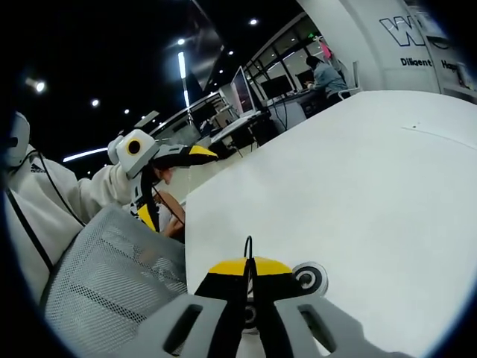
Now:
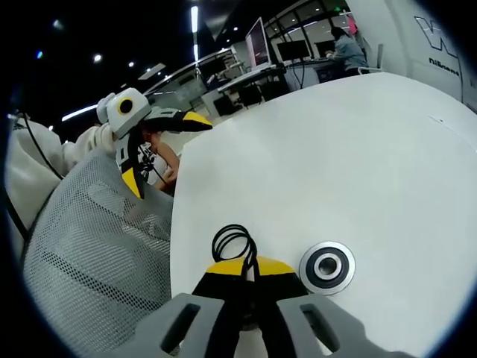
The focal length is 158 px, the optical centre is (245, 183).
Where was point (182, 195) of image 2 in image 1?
[192, 242]
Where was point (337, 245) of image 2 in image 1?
[311, 264]
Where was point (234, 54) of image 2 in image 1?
[222, 98]
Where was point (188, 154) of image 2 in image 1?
[191, 205]
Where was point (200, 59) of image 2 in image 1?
[191, 105]
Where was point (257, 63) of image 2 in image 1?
[244, 110]
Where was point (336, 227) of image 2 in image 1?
[313, 252]
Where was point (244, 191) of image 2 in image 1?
[242, 234]
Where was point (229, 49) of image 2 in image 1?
[218, 92]
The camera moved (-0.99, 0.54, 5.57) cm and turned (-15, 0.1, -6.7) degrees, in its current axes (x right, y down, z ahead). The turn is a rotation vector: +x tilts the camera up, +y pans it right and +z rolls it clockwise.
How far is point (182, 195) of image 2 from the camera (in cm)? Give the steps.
Same point in image 1: (192, 242)
Lens distortion: too large to triangulate
Depth by eye ≈ 26.2 cm
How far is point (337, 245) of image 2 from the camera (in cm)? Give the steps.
Same point in image 1: (311, 264)
Lens distortion: too large to triangulate
Depth by eye ≈ 9.3 cm
